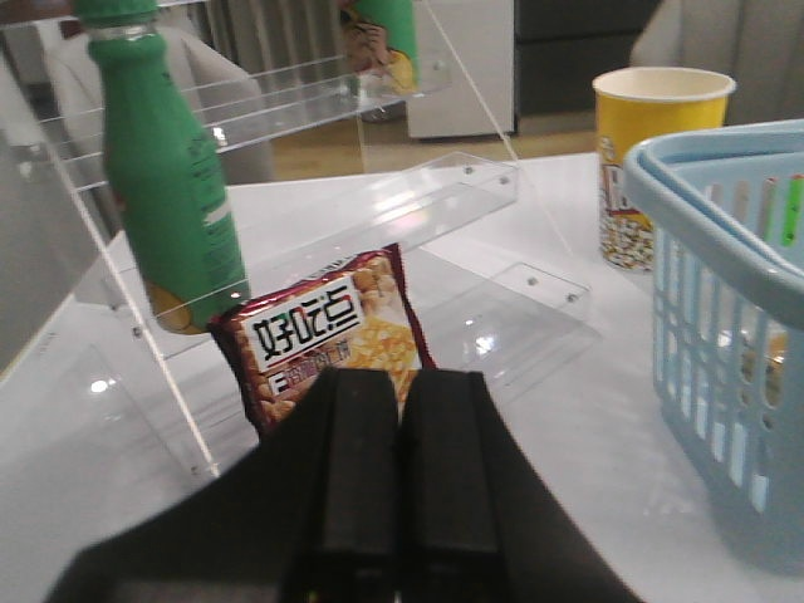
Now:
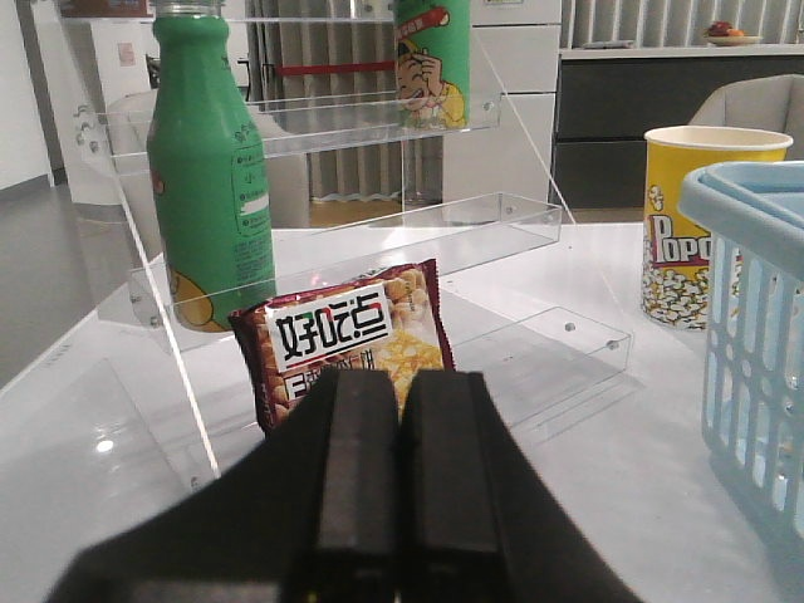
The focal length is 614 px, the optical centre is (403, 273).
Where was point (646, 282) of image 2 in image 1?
[602, 227]
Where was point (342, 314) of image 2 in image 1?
[314, 311]
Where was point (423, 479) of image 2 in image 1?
on the gripper
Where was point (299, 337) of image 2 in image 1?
[276, 337]
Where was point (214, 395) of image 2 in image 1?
[197, 377]
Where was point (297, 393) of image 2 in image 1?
[280, 389]
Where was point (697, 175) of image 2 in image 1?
[637, 154]
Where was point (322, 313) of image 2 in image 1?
[295, 312]
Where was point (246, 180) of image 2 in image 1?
[206, 191]
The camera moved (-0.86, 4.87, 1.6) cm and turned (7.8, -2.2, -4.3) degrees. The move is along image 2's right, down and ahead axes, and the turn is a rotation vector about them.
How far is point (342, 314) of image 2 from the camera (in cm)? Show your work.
In image 1: (314, 311)
Lens distortion: small
With the camera's turn undone = (314, 311) rotated by (-7.8, 2.2, 4.3) degrees = (331, 390)
Shift in y = 390 - 314 = 76 px
Pixels from centre = 390 - 273 = 117 px
Depth = (focal length * move down - pixels from centre * move ahead) / shift = (614 * 4.87 - 117 * 1.6) / 76 = (2990.18 - 187.2) / 76 = 2802.98 / 76 = 36.9 cm
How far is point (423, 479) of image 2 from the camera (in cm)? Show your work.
In image 1: it moves with the camera, so can't triangulate
Depth by eye: about 8.1 cm
